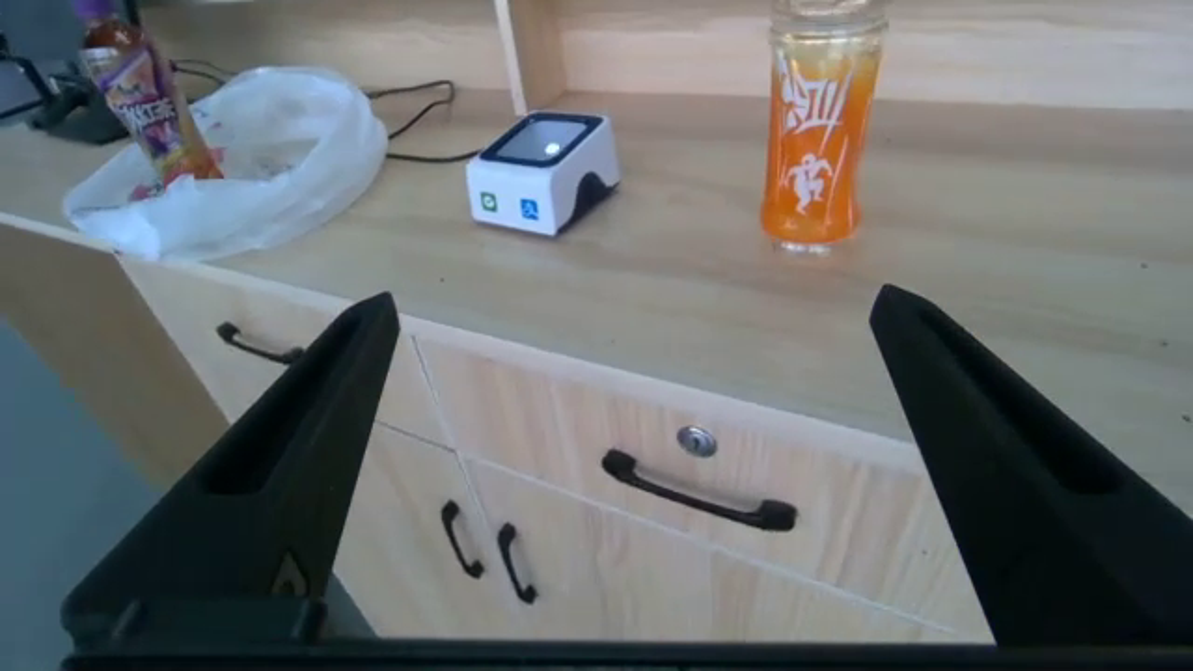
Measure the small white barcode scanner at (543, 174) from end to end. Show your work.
True span ≈ 13.3 cm
Opposite edges: (466, 174), (619, 174)
Apparent span = 619 − 466 = 153 px
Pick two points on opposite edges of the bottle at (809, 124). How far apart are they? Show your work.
True span ≈ 5.8 cm
Opposite edges: (769, 122), (866, 127)
Apparent span = √((866 − 769)² + (127 − 122)²) = 97 px
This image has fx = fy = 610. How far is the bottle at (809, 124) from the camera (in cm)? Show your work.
Depth = focal length × true span / apparent span = 610 × 5.8 / 97 = 36.5 cm
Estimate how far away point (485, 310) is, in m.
0.431
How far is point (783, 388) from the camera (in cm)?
33.5
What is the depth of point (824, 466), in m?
0.331
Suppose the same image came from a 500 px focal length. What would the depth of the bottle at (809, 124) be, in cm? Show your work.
Depth = focal length × true span / apparent span = 500 × 5.8 / 97 = 29.9 cm
